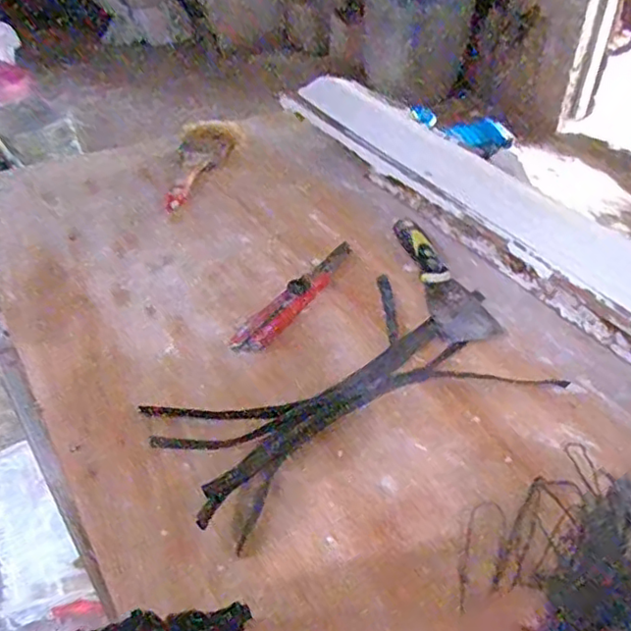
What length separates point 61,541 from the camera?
4.210ft

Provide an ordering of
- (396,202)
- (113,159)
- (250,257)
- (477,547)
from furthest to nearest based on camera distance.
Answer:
1. (113,159)
2. (396,202)
3. (250,257)
4. (477,547)

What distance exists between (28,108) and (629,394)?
7.621 feet

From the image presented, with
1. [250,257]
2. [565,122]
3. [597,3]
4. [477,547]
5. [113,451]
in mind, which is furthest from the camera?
[565,122]

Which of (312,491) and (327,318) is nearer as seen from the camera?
(312,491)

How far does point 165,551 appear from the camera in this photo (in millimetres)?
406

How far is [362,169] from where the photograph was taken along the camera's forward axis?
807 mm

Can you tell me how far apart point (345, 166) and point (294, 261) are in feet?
0.688

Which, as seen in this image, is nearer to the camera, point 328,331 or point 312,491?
point 312,491

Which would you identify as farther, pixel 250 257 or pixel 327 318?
pixel 250 257

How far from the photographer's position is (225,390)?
514 millimetres

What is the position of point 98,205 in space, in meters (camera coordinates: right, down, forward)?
(-0.270, -0.136, 0.783)

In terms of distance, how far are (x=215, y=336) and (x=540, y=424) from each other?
0.288m

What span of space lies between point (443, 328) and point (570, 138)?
7.961 feet

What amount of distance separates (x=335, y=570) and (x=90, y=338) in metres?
0.306

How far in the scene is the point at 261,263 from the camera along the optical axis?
0.662 meters

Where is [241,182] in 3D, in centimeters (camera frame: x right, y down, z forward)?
(-9.2, -16.5, 78.5)

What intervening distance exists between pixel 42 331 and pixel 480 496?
41.7cm

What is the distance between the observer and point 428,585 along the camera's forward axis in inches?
15.43

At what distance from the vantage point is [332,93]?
2.856ft

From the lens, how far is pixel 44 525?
129.3 cm

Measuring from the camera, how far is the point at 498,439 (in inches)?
19.27

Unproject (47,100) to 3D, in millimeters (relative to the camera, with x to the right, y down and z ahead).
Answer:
(-970, -776, 2295)
